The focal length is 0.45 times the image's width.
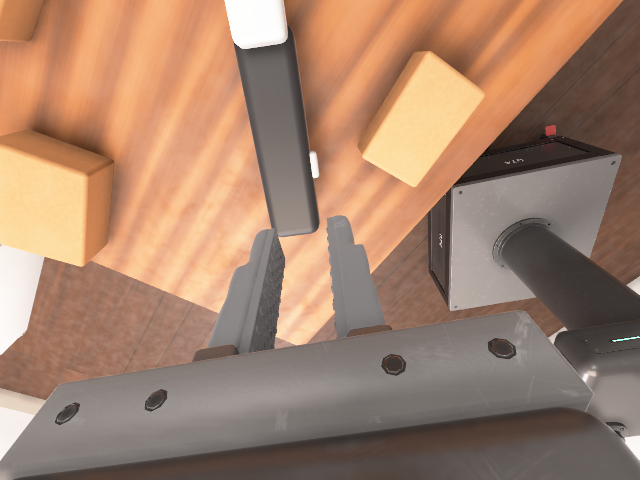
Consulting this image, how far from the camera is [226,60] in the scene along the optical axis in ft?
1.09

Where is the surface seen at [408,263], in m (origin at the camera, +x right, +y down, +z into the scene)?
(0.404, 0.107, 1.375)

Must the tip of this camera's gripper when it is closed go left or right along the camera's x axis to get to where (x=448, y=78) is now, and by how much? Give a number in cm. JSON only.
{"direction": "right", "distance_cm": 13.7}

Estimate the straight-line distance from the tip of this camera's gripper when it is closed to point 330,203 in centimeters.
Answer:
27.6

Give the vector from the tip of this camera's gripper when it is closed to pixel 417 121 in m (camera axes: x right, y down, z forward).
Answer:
(0.112, -0.127, 0.169)

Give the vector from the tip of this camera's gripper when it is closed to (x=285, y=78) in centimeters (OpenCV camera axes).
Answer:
(-2.6, -15.9, 14.3)

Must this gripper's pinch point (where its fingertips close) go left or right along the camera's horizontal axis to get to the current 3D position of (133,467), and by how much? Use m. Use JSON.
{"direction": "left", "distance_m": 0.026}

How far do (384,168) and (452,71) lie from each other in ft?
0.37

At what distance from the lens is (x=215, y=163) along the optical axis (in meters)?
0.39

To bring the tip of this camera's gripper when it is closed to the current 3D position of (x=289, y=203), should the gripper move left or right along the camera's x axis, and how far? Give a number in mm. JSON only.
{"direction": "left", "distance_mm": 28}

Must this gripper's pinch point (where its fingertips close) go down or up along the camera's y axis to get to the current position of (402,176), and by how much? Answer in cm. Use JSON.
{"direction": "up", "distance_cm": 7.4}

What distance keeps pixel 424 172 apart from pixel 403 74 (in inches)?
4.29

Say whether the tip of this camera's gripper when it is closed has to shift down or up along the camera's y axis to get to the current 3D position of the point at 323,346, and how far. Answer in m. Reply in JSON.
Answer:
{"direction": "down", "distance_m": 0.024}

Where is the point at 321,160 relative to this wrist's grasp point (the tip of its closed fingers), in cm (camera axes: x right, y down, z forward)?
(1.0, -10.3, 23.8)

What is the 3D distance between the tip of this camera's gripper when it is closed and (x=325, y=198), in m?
0.27

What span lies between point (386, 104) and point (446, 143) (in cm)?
8.0

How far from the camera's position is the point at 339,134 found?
1.235 ft

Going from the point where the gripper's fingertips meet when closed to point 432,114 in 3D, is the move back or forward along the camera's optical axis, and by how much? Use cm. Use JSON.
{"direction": "forward", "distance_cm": 16.6}

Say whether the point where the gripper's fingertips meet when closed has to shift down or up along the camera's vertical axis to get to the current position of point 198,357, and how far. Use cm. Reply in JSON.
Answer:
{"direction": "down", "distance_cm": 3.3}

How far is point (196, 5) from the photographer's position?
30.7 centimetres
